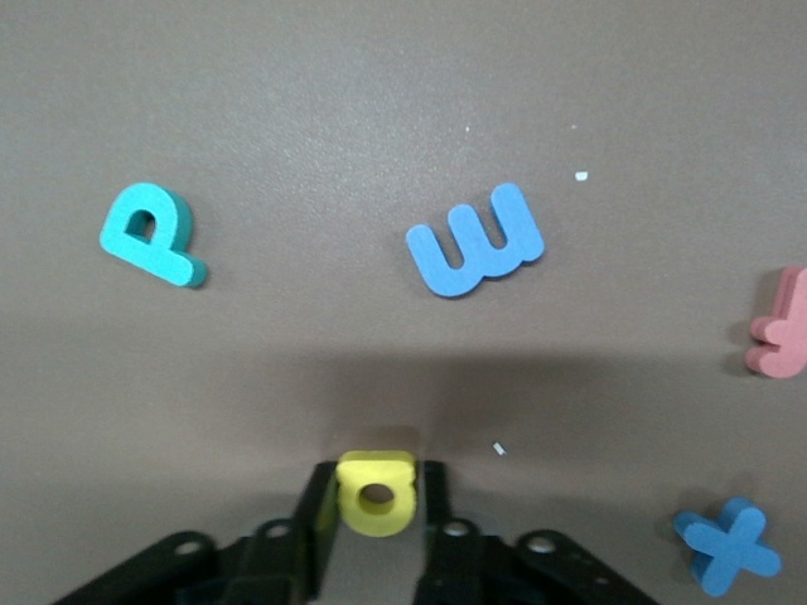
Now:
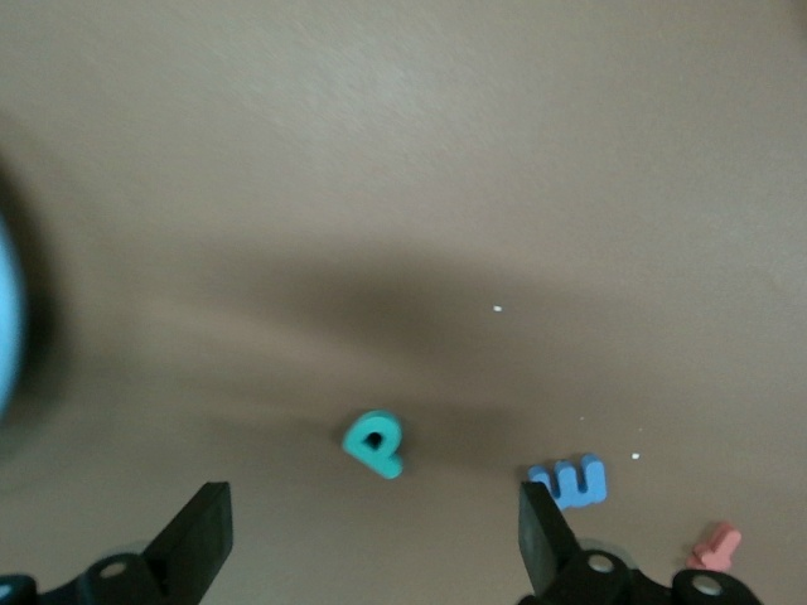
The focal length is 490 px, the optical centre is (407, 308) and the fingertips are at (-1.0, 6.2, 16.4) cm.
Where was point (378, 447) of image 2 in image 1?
[152, 234]
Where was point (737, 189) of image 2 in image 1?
out of view
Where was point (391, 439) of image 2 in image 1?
[167, 216]
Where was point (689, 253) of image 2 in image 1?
out of view
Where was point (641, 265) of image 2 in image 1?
out of view
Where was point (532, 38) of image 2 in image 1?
out of view
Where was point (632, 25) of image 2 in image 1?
out of view
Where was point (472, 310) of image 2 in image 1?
out of view
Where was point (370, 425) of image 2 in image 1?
[133, 201]
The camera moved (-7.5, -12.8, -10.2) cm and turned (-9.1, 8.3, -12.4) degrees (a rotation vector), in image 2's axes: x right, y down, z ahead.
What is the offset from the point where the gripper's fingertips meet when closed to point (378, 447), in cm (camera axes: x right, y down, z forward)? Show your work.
In image 1: (152, 234)
Lens distortion: small
Corrected for the turn = (152, 234) rotated by (9.1, -8.3, 12.4) degrees = (73, 71)
Disparity in y = 71 - 447 = -376 px
Pixels from centre = 71 - 308 = -237 px
Depth = (focal length * move down - pixels from centre * move ahead) / disparity = (490 * (-12.8) - (-237) * (-10.2)) / (-376) = (-6272 - 2417.4) / (-376) = -8689.4 / (-376) = 23.1 cm
Right of the camera = (x - centre x) * depth / focal length = (378 - 407) * 23.1 / 490 = -1.4 cm
Down from the camera = (y - centre y) * depth / focal length = (447 - 308) * 23.1 / 490 = 6.6 cm
From the fingertips = (right, down, depth) - fingertips = (-1.4, 6.6, 23.1) - (-1.0, 6.2, 16.4) = (-0.4, 0.4, 6.7) cm
Is that point where the fingertips would close? no
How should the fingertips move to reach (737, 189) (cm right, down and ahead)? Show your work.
In image 1: out of view, so can't triangulate
Depth by eye ≈ 21.7 cm
Right of the camera ≈ 14.8 cm
Down from the camera ≈ -5.3 cm
From the fingertips = (right, down, depth) - fingertips = (14.8, -5.3, 21.7) - (-1.0, 6.2, 16.4) = (15.8, -11.5, 5.3) cm
Is that point where the fingertips would close? no
